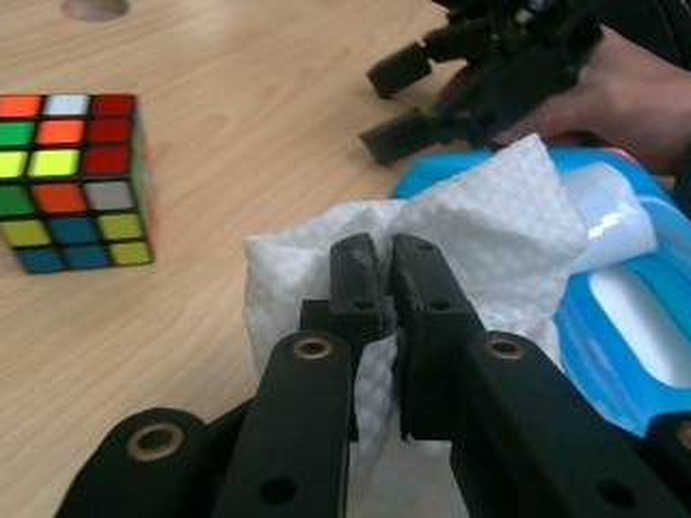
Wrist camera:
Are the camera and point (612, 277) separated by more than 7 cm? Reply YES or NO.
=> YES.
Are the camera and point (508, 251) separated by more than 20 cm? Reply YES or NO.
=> NO.
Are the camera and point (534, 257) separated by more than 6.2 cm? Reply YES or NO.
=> YES.
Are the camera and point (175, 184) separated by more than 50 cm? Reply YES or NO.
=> NO.
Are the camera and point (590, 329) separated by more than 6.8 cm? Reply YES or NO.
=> YES.
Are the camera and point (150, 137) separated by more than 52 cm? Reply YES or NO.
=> NO.
